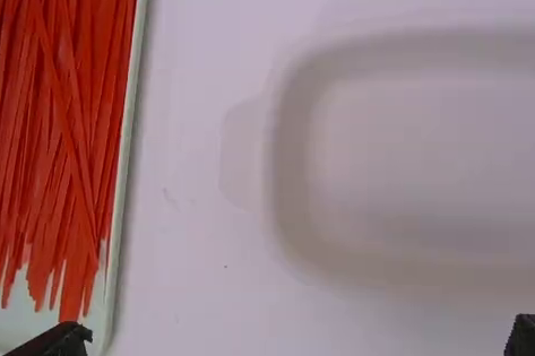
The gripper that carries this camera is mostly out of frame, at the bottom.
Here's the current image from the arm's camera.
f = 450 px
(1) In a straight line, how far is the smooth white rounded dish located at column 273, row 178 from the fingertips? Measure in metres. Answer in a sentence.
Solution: Measured from the fingertips, the smooth white rounded dish located at column 273, row 178 is 0.158 metres away.
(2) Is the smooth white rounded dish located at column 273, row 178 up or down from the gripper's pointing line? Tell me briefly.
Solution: It's down.
